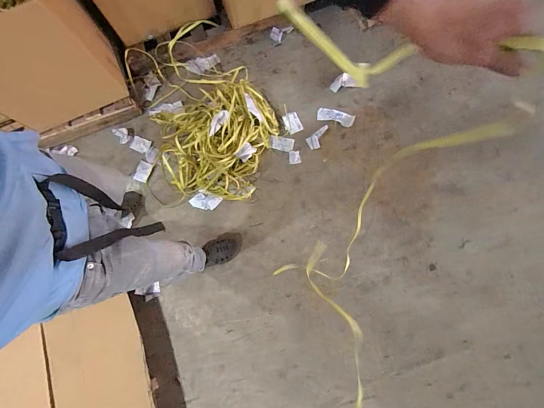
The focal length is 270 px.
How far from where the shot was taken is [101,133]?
147.5 centimetres

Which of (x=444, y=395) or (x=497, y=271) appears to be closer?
(x=444, y=395)

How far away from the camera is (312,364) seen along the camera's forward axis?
1232mm

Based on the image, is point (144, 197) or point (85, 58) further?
point (144, 197)

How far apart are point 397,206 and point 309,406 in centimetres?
102.0

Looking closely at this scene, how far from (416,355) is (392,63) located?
130.4cm

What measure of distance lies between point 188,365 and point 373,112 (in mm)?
1563

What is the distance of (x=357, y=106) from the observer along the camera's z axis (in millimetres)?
1455

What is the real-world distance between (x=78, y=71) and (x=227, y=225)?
0.93m

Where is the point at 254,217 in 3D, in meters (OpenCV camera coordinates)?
(-0.092, 0.067, 1.392)

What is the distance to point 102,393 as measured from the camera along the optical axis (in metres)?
1.13

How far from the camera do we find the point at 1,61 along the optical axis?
1.04 metres

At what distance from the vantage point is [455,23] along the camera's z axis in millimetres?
253

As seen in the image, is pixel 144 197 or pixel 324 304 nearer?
pixel 324 304

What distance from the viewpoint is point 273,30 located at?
1.54 meters

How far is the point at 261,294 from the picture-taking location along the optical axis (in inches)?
50.99

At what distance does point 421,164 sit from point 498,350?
36.46 inches

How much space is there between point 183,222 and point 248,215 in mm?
337

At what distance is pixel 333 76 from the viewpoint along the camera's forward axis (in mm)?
1498

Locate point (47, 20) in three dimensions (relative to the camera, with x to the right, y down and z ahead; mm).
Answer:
(-820, -672, 990)

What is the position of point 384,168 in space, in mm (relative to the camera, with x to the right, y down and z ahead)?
(584, -185, 1401)
